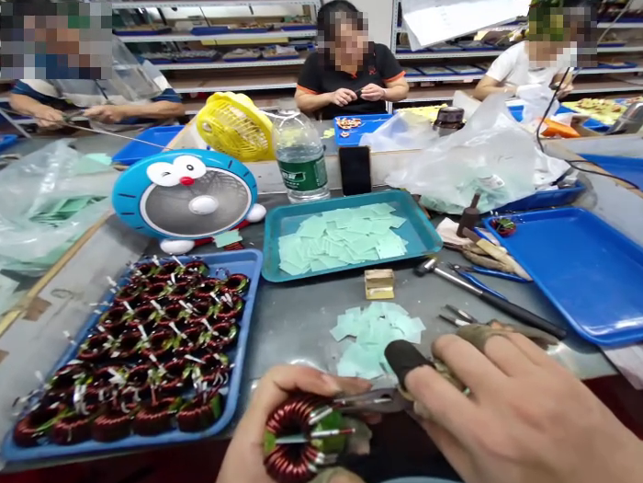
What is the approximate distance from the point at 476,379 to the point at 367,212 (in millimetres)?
512

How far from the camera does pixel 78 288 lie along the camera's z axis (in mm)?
541

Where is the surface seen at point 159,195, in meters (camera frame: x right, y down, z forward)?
(-0.294, -0.115, 0.572)

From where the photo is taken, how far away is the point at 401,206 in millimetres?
648

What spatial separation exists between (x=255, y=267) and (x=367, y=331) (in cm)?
24.5

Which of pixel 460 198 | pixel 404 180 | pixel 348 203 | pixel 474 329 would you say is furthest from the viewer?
pixel 348 203

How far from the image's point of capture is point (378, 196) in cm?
66.9

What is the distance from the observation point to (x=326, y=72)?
3.518 feet

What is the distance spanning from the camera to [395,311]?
1.616 feet

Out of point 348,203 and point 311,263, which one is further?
point 348,203

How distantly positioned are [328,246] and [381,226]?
0.411 ft

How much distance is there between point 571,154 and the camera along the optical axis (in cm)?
59.2

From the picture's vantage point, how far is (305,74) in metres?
1.14

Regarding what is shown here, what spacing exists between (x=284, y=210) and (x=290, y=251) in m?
0.14

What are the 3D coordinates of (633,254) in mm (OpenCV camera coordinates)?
(628, 39, 516)

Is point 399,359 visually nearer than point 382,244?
Yes

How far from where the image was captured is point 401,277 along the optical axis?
546mm

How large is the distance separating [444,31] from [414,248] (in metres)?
0.45

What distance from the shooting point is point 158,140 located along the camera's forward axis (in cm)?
123.1

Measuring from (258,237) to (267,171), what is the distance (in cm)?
22.1

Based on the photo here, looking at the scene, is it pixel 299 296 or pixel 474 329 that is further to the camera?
pixel 299 296

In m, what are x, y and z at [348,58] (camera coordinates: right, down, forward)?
(0.096, -0.928, 0.978)

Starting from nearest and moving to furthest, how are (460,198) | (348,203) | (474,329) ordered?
1. (474,329)
2. (460,198)
3. (348,203)
